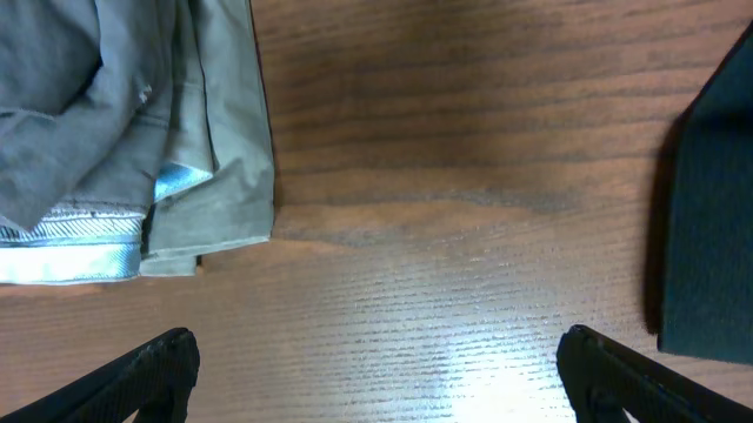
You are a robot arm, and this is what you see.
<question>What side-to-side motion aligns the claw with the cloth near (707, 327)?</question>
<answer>Something like 13.9 cm to the right.</answer>
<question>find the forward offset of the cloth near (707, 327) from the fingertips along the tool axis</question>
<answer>Still 5.2 cm.</answer>
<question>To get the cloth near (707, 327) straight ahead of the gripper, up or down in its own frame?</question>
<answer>It's down in the gripper's frame.</answer>
